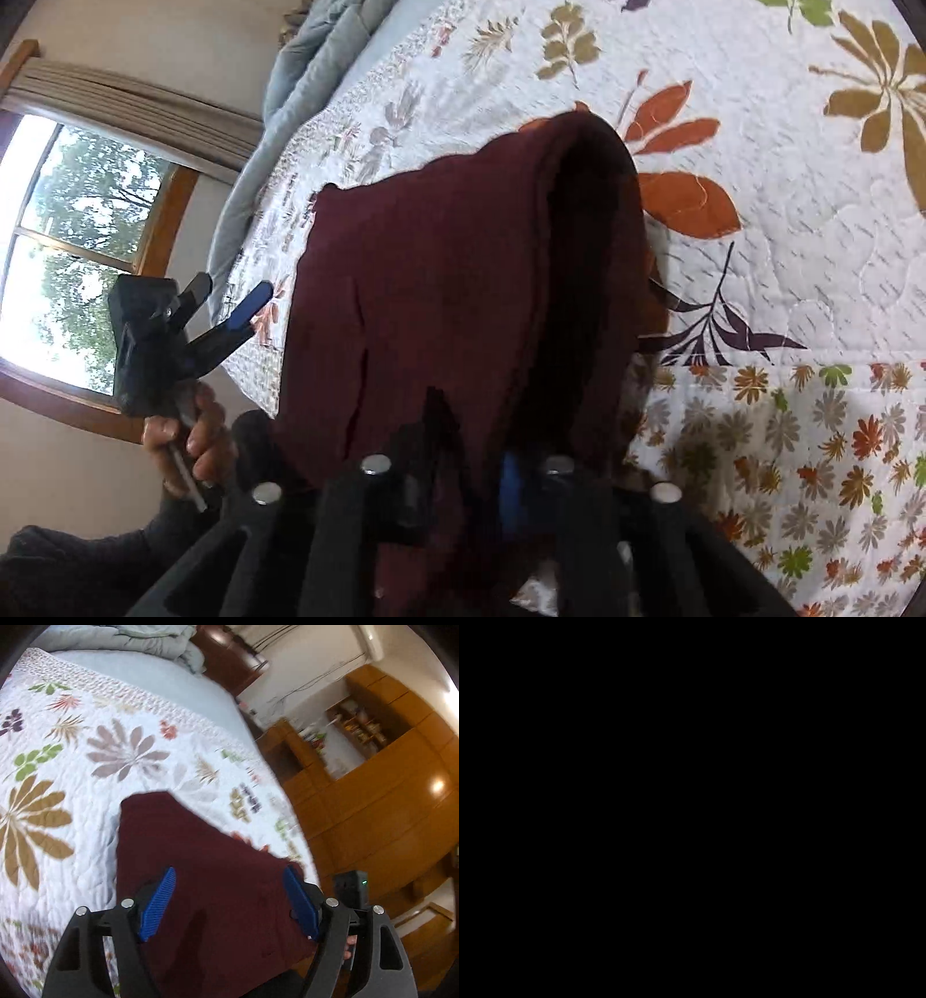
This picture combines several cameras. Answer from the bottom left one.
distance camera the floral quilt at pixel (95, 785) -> 18.3 cm.
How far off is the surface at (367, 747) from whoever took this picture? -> Roughly 149.4 cm.
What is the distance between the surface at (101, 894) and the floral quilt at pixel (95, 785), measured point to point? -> Estimated: 14.1 cm.
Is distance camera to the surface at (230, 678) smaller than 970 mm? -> No.
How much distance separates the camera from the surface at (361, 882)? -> Looks like 24.3 cm.
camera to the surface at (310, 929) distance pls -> About 6.4 cm from the camera.
